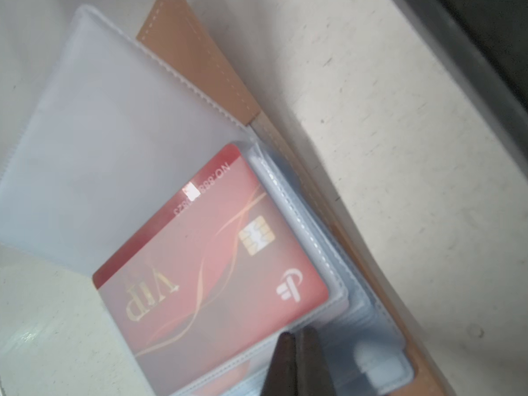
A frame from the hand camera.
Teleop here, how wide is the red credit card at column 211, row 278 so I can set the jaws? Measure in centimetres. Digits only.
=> 5.4
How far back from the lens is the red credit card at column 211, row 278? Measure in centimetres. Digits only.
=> 10.2
